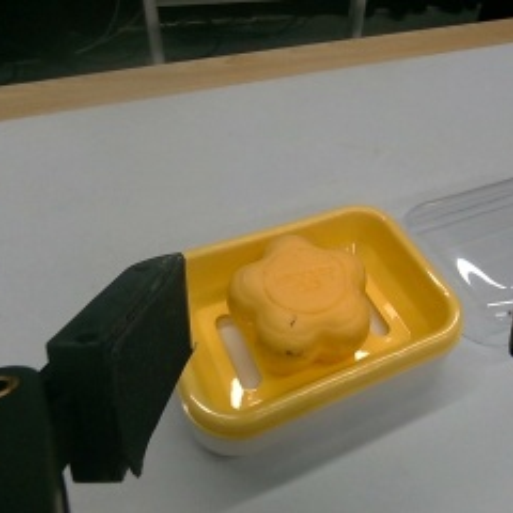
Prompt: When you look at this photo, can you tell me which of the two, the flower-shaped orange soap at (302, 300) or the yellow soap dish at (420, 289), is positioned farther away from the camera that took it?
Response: The yellow soap dish.

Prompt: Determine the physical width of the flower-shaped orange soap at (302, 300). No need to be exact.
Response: Approximately 6 centimetres.

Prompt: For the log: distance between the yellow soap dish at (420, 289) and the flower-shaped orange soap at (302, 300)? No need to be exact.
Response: Approximately 7 centimetres.

